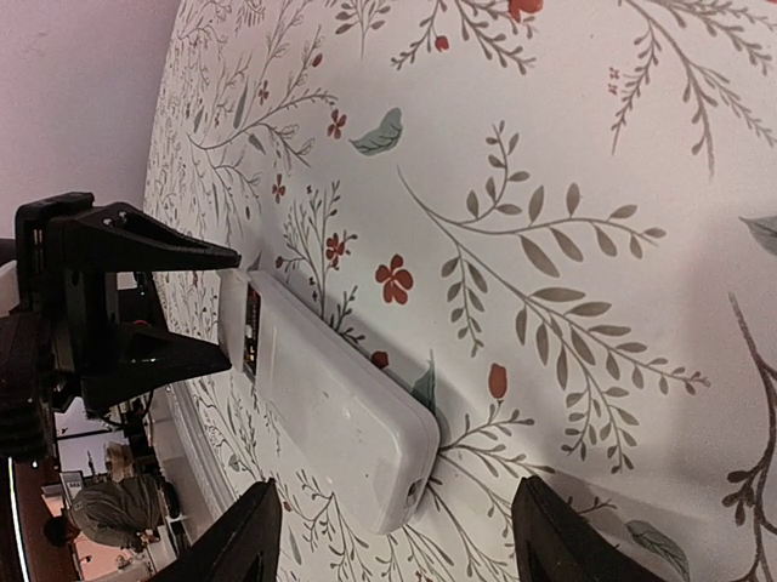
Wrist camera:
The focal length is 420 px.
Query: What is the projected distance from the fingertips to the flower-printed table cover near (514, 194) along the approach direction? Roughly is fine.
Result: Around 4 centimetres.
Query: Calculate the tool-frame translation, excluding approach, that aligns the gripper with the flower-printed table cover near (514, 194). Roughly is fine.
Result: 3 centimetres to the right, 7 centimetres up.
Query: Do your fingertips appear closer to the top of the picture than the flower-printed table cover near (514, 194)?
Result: No.
